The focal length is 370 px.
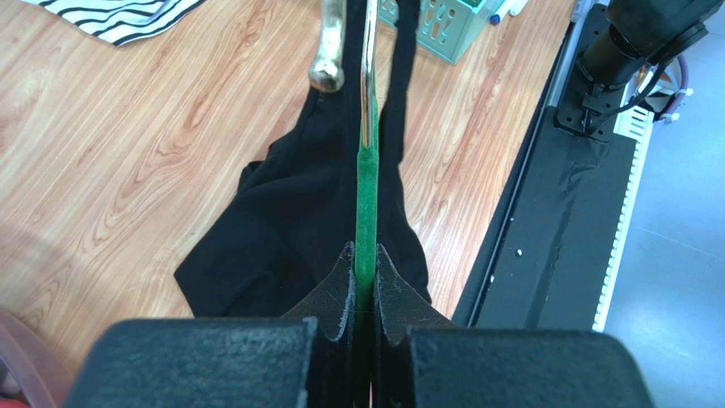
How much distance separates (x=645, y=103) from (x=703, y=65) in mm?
112

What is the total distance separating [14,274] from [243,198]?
0.253 metres

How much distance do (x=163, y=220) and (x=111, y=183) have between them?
7.6cm

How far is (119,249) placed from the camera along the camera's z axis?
0.385m

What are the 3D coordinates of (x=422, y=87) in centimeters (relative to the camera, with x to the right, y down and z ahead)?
(6.8, -14.9, 45.6)

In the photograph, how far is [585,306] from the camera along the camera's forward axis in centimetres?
39.3

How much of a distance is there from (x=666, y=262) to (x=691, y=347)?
0.090 m

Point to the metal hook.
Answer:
(326, 59)

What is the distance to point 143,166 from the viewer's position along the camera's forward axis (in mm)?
410

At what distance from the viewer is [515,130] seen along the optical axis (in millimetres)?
447

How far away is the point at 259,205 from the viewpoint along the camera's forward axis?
0.361m

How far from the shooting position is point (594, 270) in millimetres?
404

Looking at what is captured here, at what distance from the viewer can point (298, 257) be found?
36.0cm

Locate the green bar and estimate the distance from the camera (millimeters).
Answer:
(366, 187), 113 millimeters

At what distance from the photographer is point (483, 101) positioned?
45.6 cm

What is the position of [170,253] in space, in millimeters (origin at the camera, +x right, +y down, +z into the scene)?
(-209, 48, 388)

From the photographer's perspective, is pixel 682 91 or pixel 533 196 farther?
pixel 682 91

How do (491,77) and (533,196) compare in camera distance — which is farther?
(491,77)
